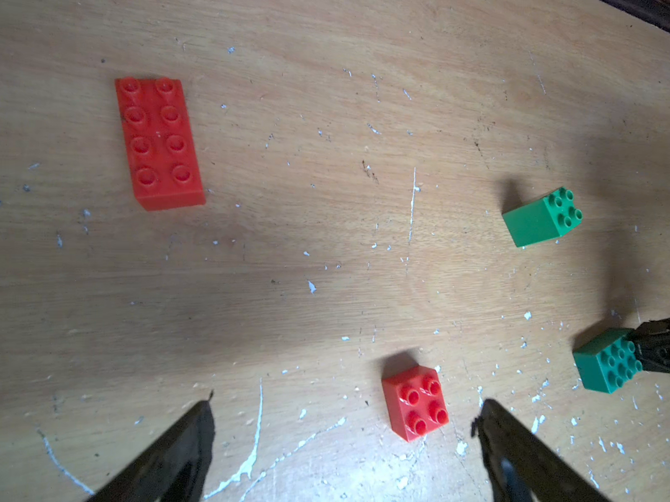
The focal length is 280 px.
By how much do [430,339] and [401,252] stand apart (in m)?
0.064

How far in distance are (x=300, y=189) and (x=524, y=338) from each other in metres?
0.218

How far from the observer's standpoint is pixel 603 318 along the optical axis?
0.274m

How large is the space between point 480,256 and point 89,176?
27.4 centimetres

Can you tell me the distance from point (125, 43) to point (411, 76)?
0.211 m

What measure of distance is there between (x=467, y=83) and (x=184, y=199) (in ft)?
0.890

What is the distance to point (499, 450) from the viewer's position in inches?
3.25

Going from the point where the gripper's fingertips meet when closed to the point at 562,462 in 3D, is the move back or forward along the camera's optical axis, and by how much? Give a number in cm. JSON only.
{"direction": "back", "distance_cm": 2.5}

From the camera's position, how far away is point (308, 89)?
8.42 inches

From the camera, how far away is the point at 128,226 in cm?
15.9

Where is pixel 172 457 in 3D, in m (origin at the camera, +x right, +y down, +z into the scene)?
(-0.042, 0.050, 0.073)

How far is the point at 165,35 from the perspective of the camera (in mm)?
186

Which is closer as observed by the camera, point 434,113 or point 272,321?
point 272,321

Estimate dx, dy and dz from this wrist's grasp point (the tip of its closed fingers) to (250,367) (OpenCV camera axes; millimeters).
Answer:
(-51, 13, 70)

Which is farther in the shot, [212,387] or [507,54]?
[507,54]

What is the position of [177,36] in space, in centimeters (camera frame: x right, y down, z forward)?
(-10.3, -13.2, 18.8)

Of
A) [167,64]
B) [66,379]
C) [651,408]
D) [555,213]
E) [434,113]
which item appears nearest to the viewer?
[66,379]

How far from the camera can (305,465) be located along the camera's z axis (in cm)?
16.4

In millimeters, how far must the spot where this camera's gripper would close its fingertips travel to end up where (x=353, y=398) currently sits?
95

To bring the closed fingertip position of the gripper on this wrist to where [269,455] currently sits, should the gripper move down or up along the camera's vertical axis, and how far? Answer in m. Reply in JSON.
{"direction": "down", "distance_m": 0.058}

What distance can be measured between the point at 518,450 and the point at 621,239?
363 mm

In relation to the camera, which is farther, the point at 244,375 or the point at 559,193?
the point at 559,193

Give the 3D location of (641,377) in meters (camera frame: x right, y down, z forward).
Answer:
(0.312, 0.121, 0.278)

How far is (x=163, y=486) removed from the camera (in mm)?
70

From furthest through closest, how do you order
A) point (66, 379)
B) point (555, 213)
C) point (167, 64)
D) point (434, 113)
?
point (434, 113), point (555, 213), point (167, 64), point (66, 379)

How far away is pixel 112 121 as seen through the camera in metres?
0.166

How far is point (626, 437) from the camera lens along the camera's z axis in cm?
25.4
